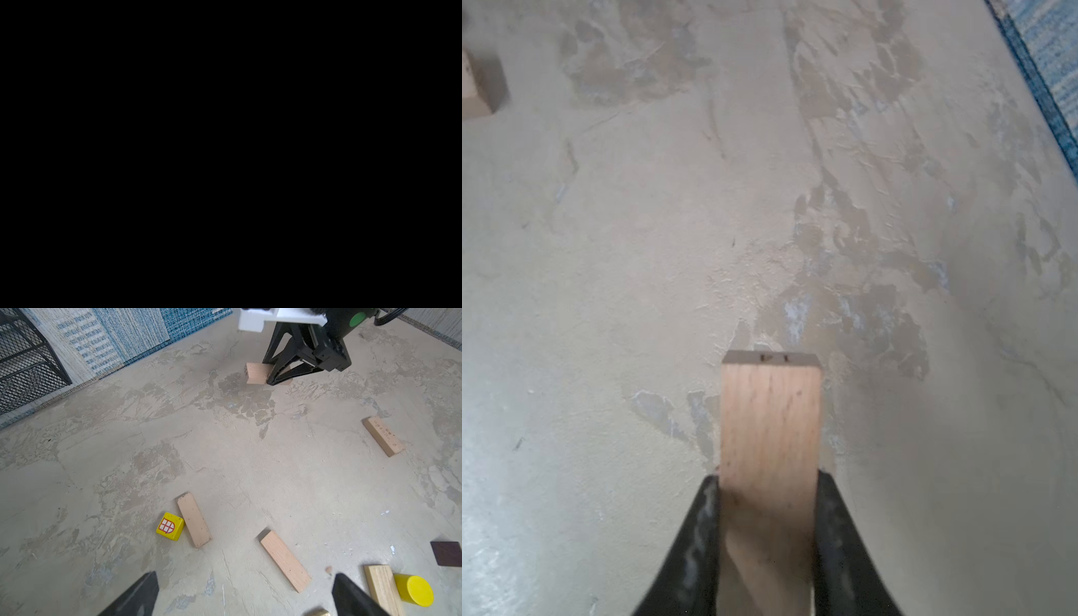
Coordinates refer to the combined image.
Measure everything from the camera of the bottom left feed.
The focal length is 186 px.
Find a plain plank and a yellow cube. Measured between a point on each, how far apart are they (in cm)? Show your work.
Plain plank: at (194, 519), depth ≈ 27.6 cm
Yellow cube: at (169, 527), depth ≈ 26.7 cm
Gap in the image plane ≈ 3.3 cm
Depth gap = 27.6 - 26.7 = 0.9 cm
Distance = √(gap in the image plane² + depth gap²) = √(3.3² + 0.9²) = 3.4 cm
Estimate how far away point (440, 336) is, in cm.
50.1
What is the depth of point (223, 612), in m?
0.241
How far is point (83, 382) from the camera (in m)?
0.426
